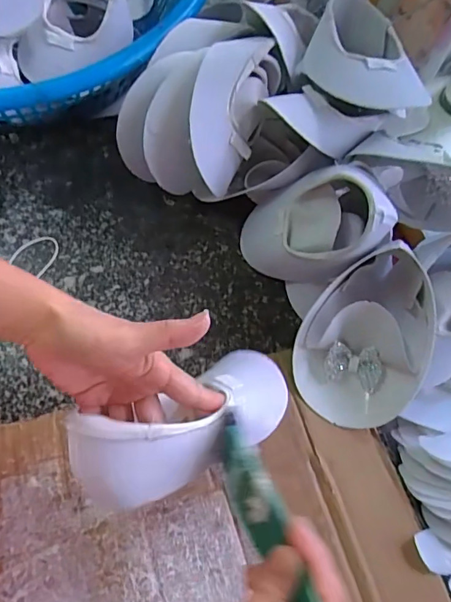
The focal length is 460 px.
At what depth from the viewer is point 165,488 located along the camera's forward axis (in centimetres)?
29.6

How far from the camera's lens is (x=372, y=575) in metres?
0.357

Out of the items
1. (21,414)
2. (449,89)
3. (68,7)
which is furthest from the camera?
(449,89)

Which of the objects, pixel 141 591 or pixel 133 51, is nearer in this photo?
pixel 141 591

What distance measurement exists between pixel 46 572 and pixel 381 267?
1.265 ft

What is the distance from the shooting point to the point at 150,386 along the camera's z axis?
0.991ft

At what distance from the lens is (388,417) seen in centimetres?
39.4

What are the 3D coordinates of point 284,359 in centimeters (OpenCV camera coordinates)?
(5.5, 5.5, 43.1)

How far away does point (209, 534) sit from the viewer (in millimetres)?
361

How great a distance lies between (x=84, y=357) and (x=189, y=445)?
0.290 feet

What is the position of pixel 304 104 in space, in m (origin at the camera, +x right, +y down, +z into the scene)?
(0.077, -0.192, 0.451)

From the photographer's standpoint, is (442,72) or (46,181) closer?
(46,181)

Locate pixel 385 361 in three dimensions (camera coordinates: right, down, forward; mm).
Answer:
(140, 53, 405)

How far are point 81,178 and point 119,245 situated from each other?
10.1 cm

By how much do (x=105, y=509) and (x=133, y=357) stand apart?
164mm

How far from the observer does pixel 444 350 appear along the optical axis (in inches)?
16.61

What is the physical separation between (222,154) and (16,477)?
34.2 cm

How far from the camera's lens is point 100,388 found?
31.4 centimetres

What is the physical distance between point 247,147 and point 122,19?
0.241m

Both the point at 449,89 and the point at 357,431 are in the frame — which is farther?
the point at 449,89

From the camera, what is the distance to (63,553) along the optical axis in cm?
34.9

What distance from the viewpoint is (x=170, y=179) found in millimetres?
473

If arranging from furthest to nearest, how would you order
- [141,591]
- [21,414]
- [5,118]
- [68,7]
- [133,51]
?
1. [68,7]
2. [5,118]
3. [133,51]
4. [21,414]
5. [141,591]
